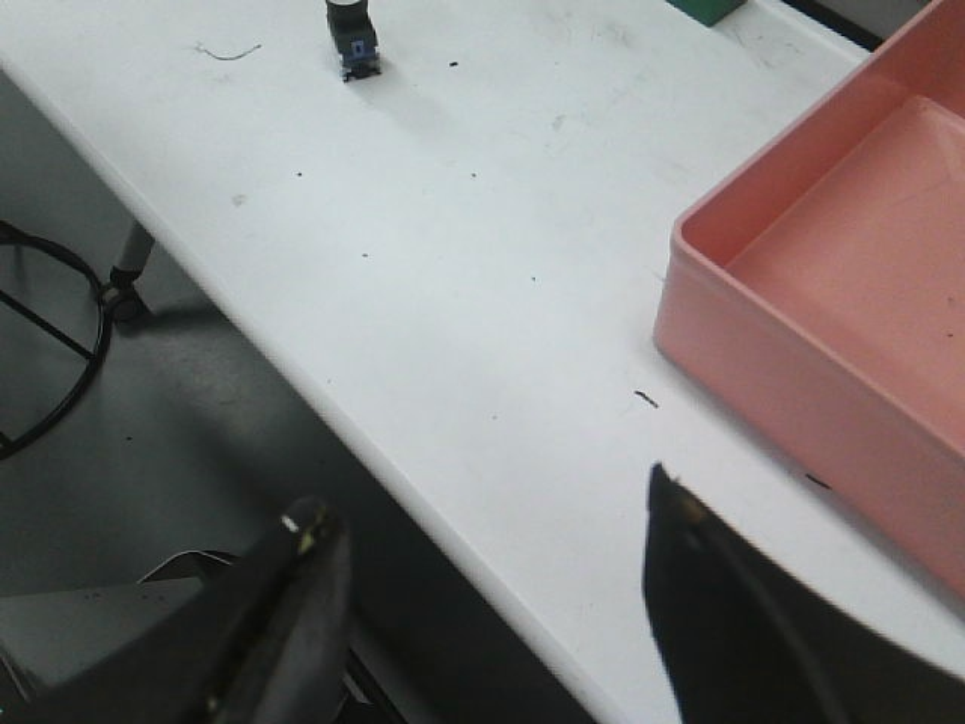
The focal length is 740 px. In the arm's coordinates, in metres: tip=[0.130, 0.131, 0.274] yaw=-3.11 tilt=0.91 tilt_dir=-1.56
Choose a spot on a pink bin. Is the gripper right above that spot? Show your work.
Pink bin: at (811, 305)
Where the gripper would land: (484, 715)
Error right in the picture: about 0.200 m
Error up in the picture: about 0.217 m
Picture right, in the arm's axes = (cos(yaw), sin(yaw)) = (cos(-3.11), sin(-3.11)) = (-1.000, -0.032)
Picture up, in the arm's axes = (-sin(yaw), cos(yaw)) = (0.032, -1.000)
Move = error right * picture right + error up * picture up = 0.200 * (-1.000, -0.032) + 0.217 * (0.032, -1.000) = (-0.193, -0.223) m
Goal = tip + move = (0.130, 0.131) + (-0.193, -0.223) = (-0.063, -0.092) m
Length of the move = sqrt((-0.193)^2 + (-0.223)^2) = 0.295 m
Lined up (within 0.02 m)? 0.295 >= 0.02, so no
